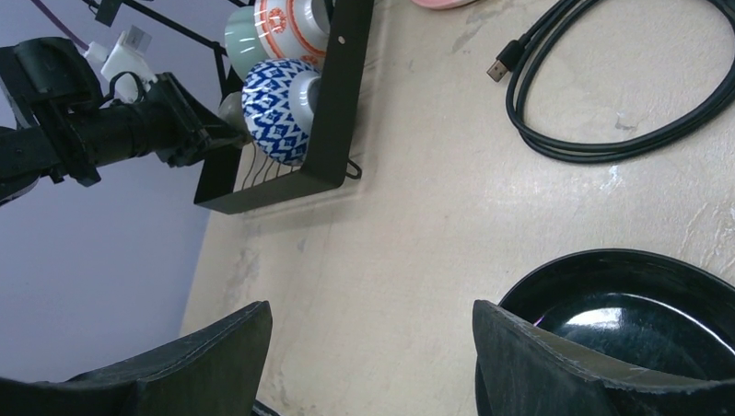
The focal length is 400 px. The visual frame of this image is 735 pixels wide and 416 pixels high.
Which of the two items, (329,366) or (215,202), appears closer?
(329,366)

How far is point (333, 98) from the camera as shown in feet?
1.31

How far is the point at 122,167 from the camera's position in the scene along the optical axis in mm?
671

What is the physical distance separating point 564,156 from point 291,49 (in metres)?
0.33

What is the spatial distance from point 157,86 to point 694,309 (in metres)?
0.51

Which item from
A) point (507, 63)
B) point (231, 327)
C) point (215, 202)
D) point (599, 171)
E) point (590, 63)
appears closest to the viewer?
point (231, 327)

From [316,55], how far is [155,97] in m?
0.19

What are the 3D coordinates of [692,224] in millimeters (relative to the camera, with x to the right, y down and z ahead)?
(165, 8, 198)

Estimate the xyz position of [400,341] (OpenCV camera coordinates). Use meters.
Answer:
(0.026, 0.108, 0.321)

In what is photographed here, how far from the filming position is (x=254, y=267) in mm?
546

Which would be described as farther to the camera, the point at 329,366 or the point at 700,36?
the point at 329,366

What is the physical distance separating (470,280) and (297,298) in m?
0.23

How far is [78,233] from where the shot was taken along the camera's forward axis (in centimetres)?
63.0

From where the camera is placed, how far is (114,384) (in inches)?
2.39

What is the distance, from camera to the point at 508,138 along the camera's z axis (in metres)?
0.30

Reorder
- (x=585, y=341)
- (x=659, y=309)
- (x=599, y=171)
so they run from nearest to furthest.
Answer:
(x=659, y=309)
(x=585, y=341)
(x=599, y=171)

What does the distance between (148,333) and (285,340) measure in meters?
0.38

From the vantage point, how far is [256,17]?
0.45 m

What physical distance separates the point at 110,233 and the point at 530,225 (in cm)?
66.0

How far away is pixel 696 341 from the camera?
7.09 inches

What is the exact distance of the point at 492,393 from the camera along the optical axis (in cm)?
12.0

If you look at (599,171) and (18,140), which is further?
(18,140)

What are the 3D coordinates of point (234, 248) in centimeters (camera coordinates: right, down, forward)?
(-20.3, 6.1, 61.3)
